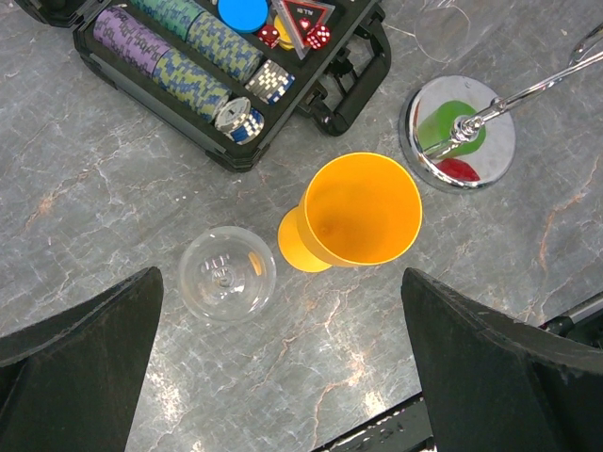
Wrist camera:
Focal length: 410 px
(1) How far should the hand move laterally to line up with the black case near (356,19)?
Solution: 7.6cm to the right
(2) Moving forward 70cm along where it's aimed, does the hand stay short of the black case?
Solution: no
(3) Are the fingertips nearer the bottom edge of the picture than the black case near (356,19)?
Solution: yes
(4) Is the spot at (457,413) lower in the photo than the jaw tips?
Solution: yes
